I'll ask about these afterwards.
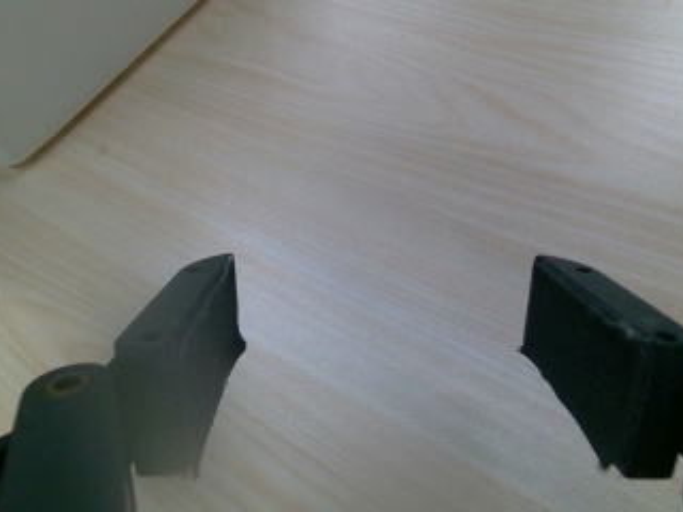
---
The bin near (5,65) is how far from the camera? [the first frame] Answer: 19.4 cm
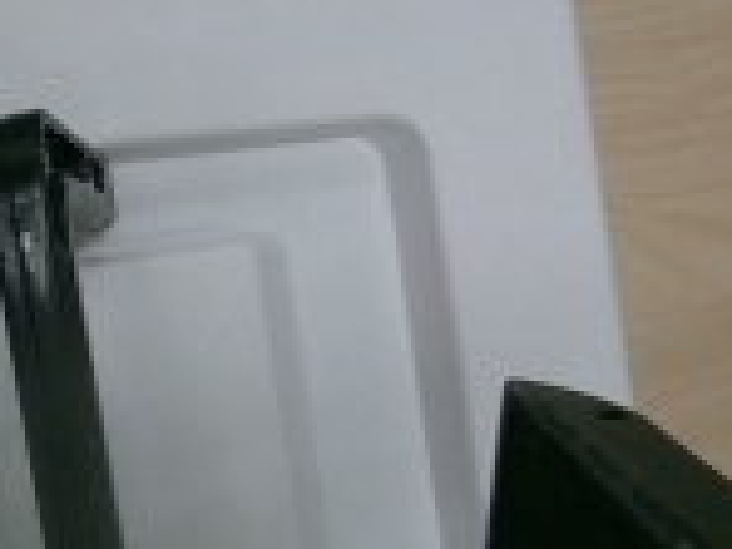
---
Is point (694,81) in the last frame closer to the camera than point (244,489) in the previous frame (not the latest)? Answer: No
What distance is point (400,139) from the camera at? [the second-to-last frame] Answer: 20.6 cm
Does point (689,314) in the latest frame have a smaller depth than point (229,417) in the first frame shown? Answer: No
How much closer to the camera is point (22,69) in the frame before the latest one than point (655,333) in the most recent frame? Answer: 18.8 cm
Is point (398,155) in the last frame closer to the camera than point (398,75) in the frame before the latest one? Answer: Yes
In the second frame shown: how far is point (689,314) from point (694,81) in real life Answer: 7.7 cm
